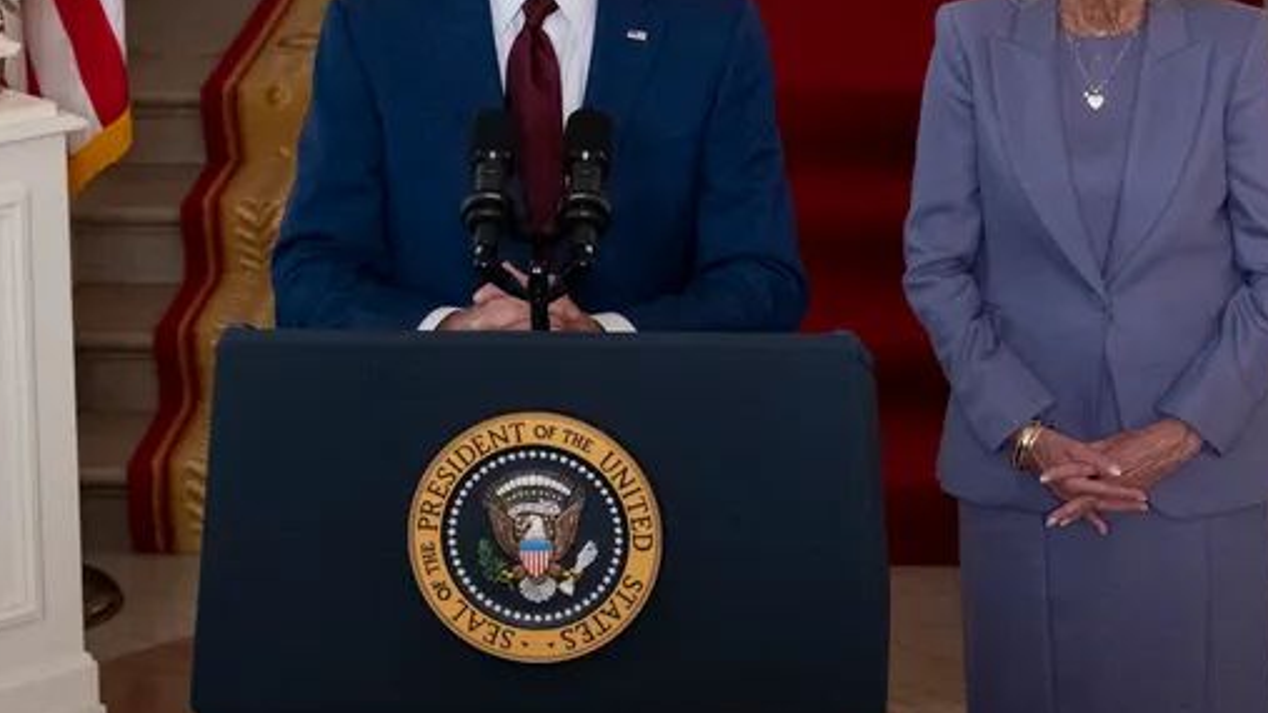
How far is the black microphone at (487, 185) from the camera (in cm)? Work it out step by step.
Opposite edges: (485, 109), (493, 282)
Actual size across the line of sight ≈ 16.4 cm
Size in pixels = √((493 - 485)² + (282 - 109)²) = 173 px
Focal length ≈ 3240 px
Distance = focal length · actual size / size in pixels = 3240 · 16.4 / 173 = 307.1 cm
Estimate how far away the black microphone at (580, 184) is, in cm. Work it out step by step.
Opposite edges: (593, 108), (578, 280)
Actual size across the line of sight ≈ 16.5 cm
Size in pixels = √((593 - 578)² + (280 - 108)²) = 173 px
Distance = focal length · actual size / size in pixels = 3240 · 16.5 / 173 = 309.0 cm
